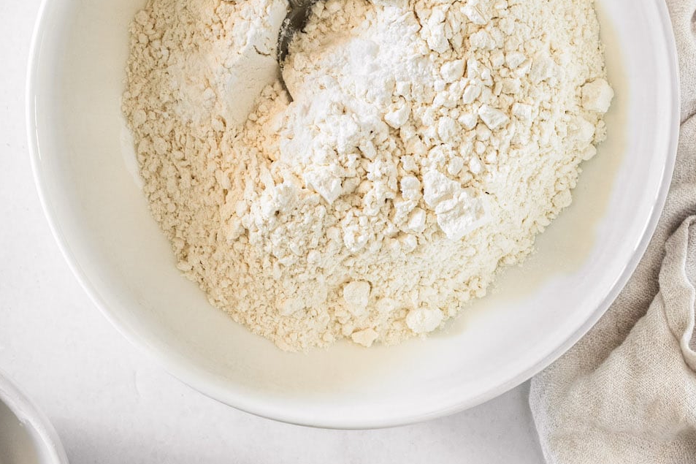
**Question:** Camera distance of the white powder pile at x=369, y=102, in centimetres?
**Answer:** Roughly 45.9 centimeters from the viewpoint.

**Question:** Range to the white ceramic mixing bowl at x=112, y=177, in centimetres?
**Answer:** I'd say 48.2 centimeters.

